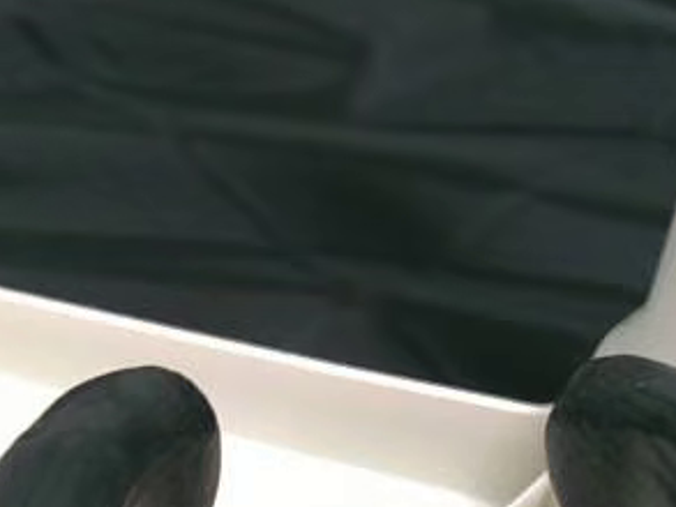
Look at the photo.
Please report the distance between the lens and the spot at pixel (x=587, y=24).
It's roughly 38.6 cm from the lens.
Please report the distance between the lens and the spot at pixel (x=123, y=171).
It's roughly 33.2 cm from the lens.
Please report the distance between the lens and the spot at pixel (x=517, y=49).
It's roughly 37.4 cm from the lens.
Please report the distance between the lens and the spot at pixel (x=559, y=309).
It's roughly 25.8 cm from the lens.
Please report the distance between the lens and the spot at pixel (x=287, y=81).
It's roughly 36.8 cm from the lens.
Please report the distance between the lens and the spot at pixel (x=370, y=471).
It's roughly 20.8 cm from the lens.
